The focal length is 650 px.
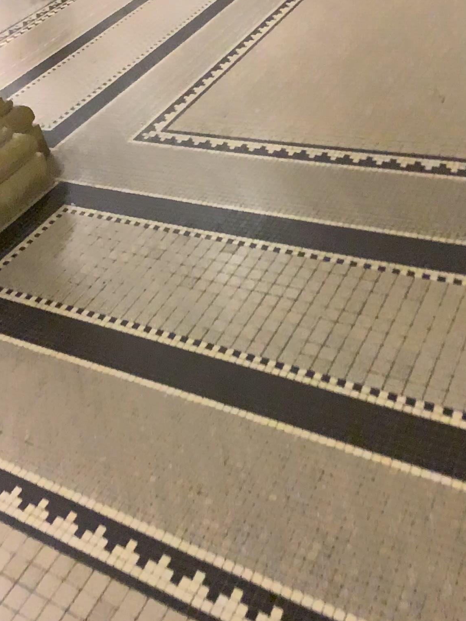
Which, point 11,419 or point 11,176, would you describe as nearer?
point 11,419

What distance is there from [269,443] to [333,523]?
232 mm

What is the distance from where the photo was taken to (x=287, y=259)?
1.88 metres

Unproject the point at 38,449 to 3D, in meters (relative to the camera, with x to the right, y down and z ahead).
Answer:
(-0.45, 0.32, 1.52)

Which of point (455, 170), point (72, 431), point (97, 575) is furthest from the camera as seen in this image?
point (455, 170)

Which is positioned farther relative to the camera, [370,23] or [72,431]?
[370,23]

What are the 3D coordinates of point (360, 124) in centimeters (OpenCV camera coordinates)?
(47, -68, 236)

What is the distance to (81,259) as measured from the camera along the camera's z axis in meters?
2.06

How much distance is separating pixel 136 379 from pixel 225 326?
268mm

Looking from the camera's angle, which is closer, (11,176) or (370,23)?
(11,176)

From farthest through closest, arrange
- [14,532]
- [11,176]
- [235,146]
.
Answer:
[235,146]
[11,176]
[14,532]

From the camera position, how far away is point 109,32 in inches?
148

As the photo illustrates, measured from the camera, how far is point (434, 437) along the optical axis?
4.45 feet

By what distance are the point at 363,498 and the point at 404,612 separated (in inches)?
8.7

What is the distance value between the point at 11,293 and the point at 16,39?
2.59 metres

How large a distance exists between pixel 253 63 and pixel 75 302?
164cm

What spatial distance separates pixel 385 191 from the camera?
2027mm

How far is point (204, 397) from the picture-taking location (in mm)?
1561

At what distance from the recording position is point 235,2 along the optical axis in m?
3.66

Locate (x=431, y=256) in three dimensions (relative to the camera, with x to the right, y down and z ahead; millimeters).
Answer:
(543, -148, 1775)

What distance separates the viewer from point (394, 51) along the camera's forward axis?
2.81 metres

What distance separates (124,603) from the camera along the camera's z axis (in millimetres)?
1224

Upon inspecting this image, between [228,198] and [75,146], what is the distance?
865 millimetres
